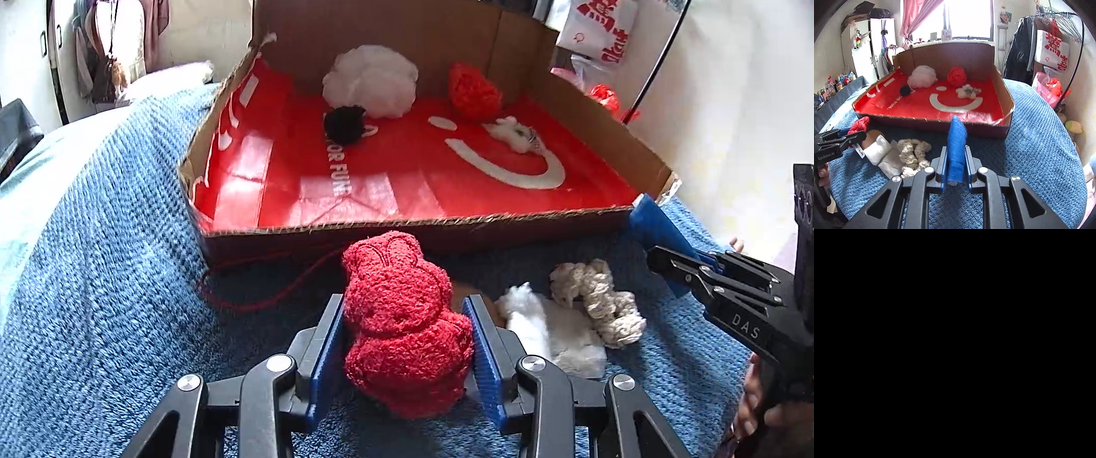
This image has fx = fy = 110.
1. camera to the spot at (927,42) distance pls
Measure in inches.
Roughly 61.3 in.
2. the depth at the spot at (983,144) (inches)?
The depth is 6.5 in.
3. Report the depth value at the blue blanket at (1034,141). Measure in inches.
I'd estimate 6.2 in.
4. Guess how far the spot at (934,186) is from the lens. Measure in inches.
2.6 in from the camera.
